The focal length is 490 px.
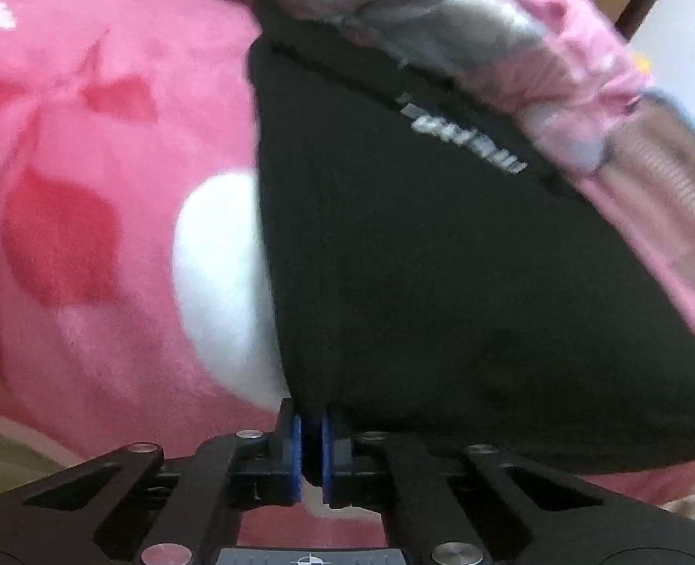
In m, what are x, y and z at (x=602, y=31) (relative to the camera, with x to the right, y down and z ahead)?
(0.466, -0.453, 0.727)

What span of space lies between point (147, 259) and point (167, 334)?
26 millimetres

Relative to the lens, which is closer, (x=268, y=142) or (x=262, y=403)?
(x=262, y=403)

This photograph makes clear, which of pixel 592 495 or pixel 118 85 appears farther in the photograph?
pixel 118 85

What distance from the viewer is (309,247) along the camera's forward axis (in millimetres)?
194

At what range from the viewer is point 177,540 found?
0.062 m

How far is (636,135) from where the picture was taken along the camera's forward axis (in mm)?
727

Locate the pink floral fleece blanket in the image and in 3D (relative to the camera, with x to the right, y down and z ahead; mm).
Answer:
[15,161], at (-114, -43, 141)

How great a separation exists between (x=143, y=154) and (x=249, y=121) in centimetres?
7.6

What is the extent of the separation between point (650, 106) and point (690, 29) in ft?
4.797

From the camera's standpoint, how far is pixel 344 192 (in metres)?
0.236

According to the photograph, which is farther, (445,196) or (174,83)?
(445,196)

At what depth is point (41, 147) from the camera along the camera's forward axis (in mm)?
149

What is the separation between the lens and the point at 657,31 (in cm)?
168.4

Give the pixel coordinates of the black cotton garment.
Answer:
(429, 274)

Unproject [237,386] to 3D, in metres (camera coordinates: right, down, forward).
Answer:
(-0.038, 0.036, 0.165)

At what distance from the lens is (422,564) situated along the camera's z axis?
61mm

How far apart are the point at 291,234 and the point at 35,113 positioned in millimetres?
112

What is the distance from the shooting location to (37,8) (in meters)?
0.232
